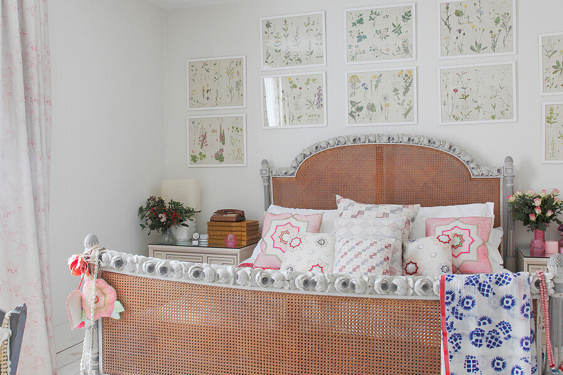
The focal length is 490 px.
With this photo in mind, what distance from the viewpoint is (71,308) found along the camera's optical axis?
6.71ft

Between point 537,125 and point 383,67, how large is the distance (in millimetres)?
1231

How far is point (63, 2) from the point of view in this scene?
131 inches

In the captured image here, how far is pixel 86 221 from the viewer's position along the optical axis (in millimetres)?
3546

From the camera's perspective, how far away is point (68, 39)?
3361mm

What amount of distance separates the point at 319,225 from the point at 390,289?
5.71 feet

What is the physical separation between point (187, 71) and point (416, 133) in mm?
2112

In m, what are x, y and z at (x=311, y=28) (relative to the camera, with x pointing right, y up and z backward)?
(0.25, 1.33, -4.08)

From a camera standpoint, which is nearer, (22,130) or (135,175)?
(22,130)

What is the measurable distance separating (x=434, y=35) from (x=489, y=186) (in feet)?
4.08

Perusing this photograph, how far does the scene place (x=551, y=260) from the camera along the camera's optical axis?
5.58 ft

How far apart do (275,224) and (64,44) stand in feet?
6.24

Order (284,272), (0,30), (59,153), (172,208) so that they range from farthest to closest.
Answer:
1. (172,208)
2. (59,153)
3. (0,30)
4. (284,272)

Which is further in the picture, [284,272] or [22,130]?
[22,130]

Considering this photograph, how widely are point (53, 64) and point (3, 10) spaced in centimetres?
53

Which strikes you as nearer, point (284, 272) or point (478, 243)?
point (284, 272)

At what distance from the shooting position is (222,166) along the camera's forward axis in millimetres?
4357

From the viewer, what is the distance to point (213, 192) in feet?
14.4

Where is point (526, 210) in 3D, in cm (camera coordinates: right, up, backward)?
(172, -16, -344)

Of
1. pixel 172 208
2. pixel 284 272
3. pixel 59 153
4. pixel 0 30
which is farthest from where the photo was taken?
pixel 172 208

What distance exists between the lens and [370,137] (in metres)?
3.84

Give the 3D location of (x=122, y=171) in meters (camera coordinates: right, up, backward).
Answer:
(-1.27, 0.13, -3.94)

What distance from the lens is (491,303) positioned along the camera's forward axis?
168cm
